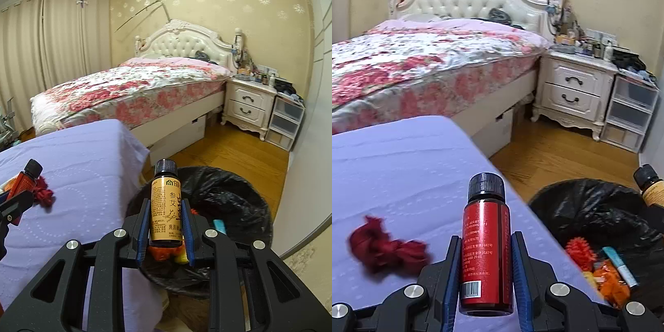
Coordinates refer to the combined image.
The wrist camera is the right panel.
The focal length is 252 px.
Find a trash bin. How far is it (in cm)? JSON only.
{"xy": [589, 209], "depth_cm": 39.6}
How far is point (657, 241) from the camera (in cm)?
33.7
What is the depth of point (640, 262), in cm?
34.9
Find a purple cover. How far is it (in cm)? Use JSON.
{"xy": [340, 200], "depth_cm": 24.3}
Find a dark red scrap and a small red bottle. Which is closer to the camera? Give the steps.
Dark red scrap: at (387, 248), depth ≈ 18.1 cm
Small red bottle: at (485, 254), depth ≈ 10.3 cm
Depths: 10.3 < 18.1
Answer: small red bottle
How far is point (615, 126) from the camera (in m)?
1.61
